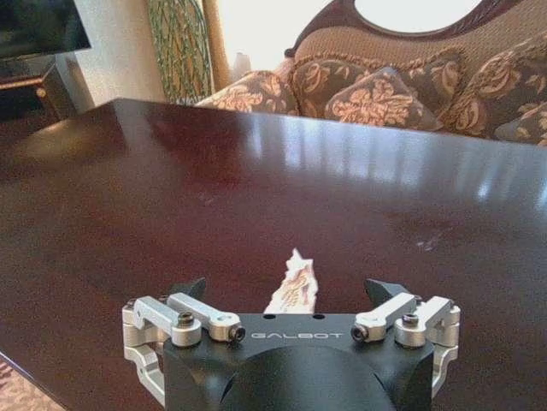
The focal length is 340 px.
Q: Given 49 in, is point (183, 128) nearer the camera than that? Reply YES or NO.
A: YES
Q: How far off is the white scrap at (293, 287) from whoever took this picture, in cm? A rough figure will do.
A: 26
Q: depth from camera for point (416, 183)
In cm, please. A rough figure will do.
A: 35
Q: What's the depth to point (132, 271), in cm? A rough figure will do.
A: 28
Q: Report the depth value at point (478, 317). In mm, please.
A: 227
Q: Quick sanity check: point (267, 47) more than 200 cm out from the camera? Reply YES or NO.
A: YES
